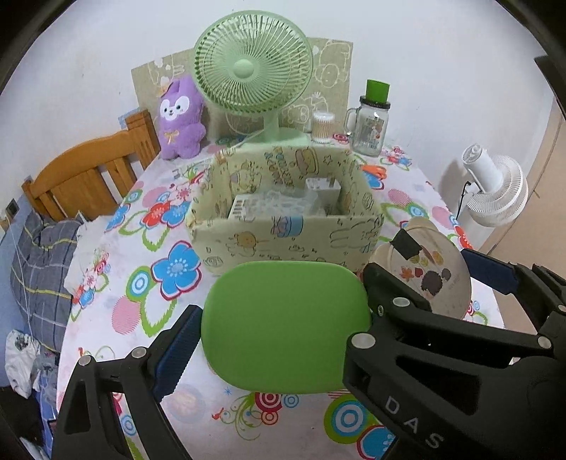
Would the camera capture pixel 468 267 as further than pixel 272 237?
No

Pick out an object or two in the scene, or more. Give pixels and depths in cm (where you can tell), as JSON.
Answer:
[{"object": "wooden chair", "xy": [88, 173]}, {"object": "green desk fan", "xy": [252, 71], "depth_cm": 26.4}, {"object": "purple plush toy", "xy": [178, 120], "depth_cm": 42.0}, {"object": "tin", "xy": [431, 269], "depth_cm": 11.8}, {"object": "cotton-swab tub", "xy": [322, 127], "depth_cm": 48.3}, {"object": "flat green rounded case", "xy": [286, 326], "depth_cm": 10.5}]

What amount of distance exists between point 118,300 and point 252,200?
26.1cm

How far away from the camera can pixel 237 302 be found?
0.363ft

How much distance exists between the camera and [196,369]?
0.199 m

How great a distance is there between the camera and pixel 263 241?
209 mm

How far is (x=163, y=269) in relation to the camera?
282 mm

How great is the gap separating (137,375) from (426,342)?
10.7 cm

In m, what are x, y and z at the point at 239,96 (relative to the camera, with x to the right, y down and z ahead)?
(-0.081, -0.264, 0.308)

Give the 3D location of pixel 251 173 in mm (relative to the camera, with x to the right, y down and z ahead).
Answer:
(-52, -113, 318)

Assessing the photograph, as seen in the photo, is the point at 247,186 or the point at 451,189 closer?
the point at 247,186

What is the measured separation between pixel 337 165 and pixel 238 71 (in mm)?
229

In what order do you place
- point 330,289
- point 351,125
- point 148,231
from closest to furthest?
point 330,289 < point 148,231 < point 351,125

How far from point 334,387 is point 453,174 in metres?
0.941

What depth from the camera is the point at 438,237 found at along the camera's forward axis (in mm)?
129

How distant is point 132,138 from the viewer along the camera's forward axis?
475mm

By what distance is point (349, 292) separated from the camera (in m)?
0.113

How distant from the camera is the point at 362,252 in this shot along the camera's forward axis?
0.237m
